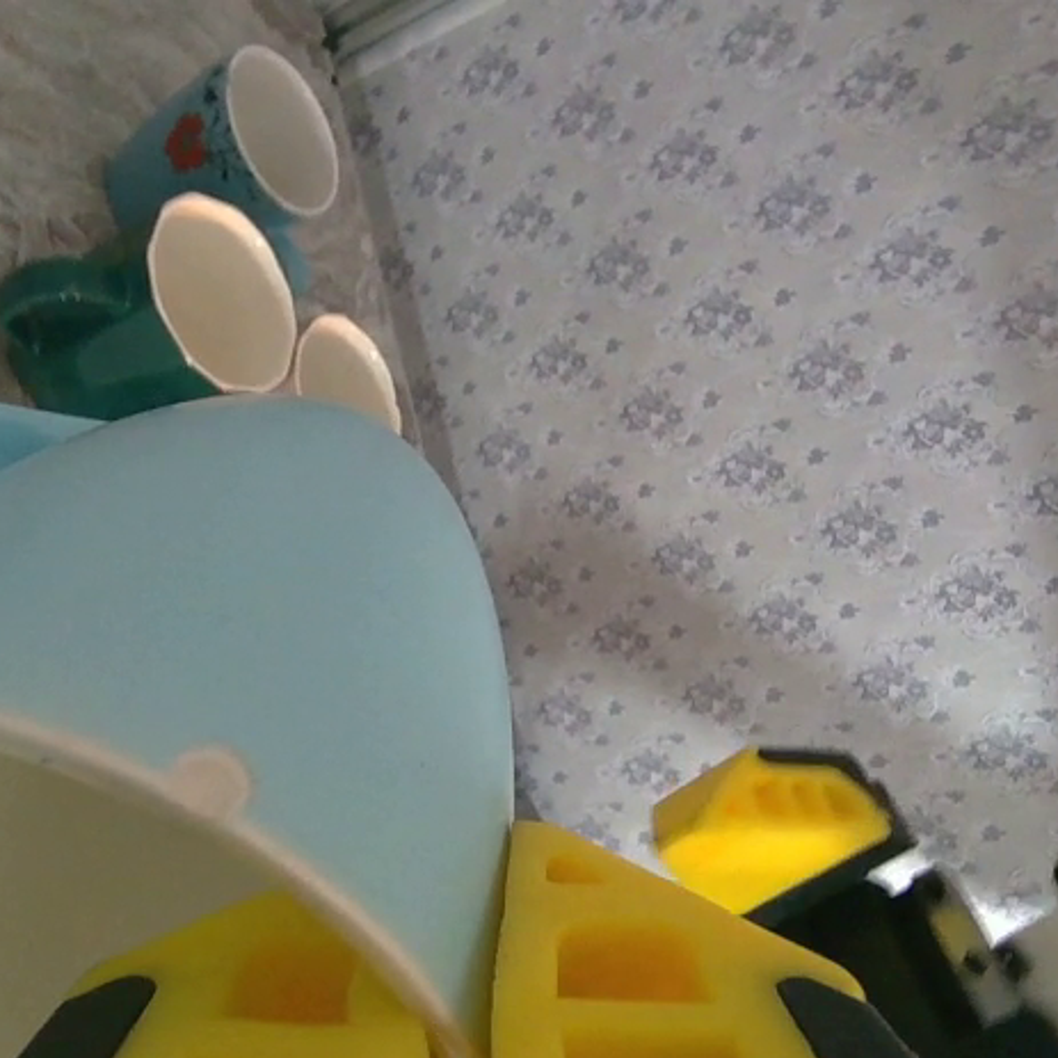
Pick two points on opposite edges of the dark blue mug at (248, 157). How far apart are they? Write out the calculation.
True span ≈ 9.7 cm
Edge pixels: (146, 121), (335, 188)
Span in pixels = √((335 - 146)² + (188 - 121)²) = 201 px
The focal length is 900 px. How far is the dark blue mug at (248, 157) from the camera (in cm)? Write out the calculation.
Distance = focal length × true span / span in pixels = 900 × 9.7 / 201 = 43.4 cm
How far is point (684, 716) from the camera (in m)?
0.72
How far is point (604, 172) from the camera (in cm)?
67.7
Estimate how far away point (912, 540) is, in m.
0.62
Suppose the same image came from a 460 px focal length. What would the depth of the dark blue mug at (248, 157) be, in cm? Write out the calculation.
Distance = focal length × true span / span in pixels = 460 × 9.7 / 201 = 22.2 cm
